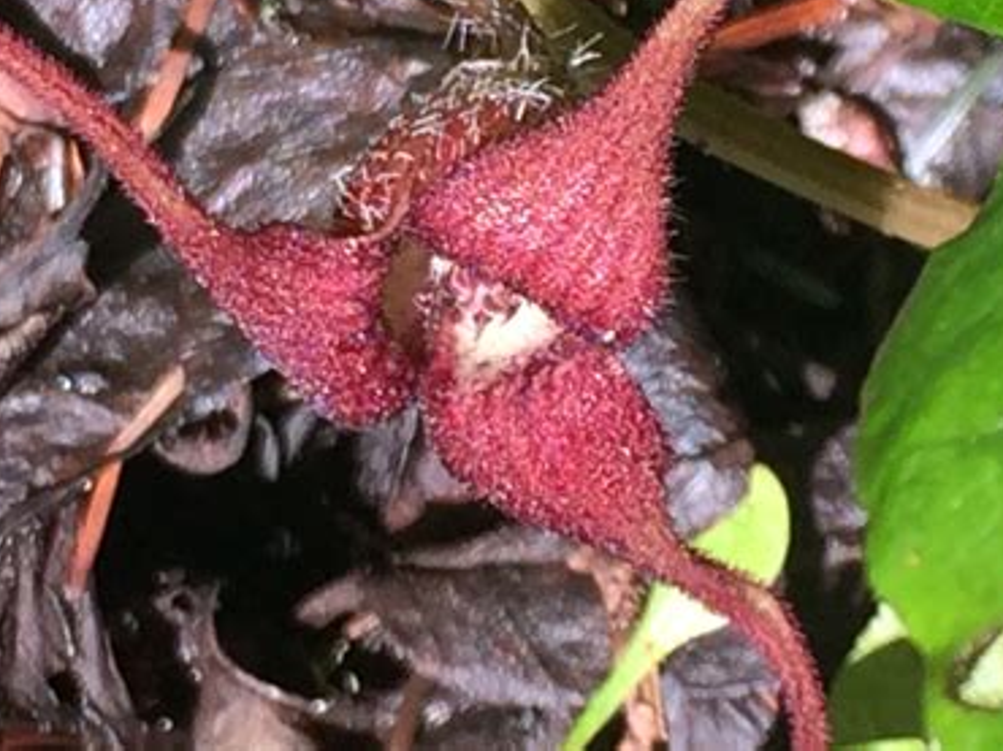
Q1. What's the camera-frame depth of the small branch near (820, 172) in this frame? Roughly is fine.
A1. 8 inches

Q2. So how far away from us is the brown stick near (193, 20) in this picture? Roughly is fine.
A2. 8 inches

